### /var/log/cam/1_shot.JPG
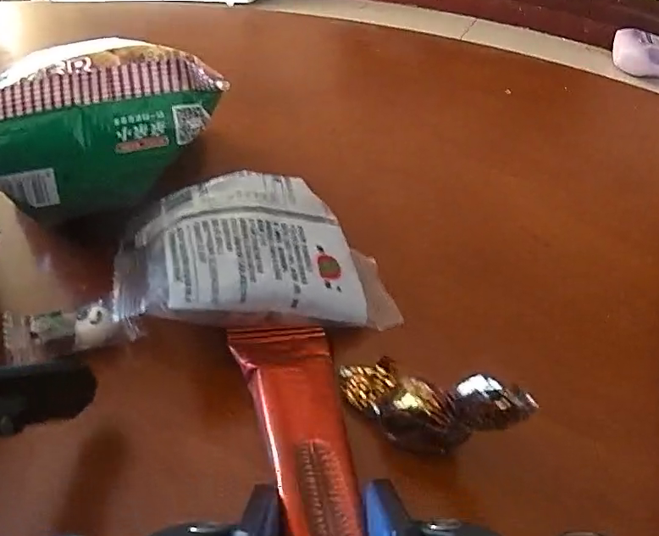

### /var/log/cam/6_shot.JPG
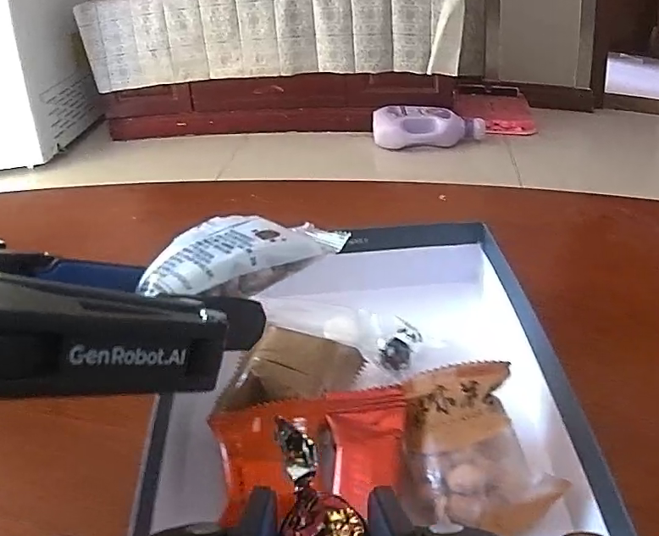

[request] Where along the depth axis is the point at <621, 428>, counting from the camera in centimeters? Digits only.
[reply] 28.2
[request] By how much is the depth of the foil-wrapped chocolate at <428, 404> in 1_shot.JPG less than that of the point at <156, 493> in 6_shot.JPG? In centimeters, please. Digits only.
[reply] 5.5
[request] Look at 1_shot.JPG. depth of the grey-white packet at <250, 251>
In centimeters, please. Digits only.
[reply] 20.6
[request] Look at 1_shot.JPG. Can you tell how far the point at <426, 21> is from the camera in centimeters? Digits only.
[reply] 175.6
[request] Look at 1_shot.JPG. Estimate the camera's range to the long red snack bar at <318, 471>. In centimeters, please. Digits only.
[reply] 14.1
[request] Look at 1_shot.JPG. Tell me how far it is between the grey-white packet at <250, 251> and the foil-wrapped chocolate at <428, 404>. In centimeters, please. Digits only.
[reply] 7.6
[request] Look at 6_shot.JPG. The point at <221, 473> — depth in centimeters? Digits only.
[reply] 26.7
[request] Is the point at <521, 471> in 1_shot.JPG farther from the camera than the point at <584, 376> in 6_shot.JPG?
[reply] No.
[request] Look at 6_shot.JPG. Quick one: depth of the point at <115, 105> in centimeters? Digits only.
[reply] 207.0
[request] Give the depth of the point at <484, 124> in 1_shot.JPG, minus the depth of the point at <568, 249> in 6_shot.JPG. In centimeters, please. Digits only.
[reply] -9.6
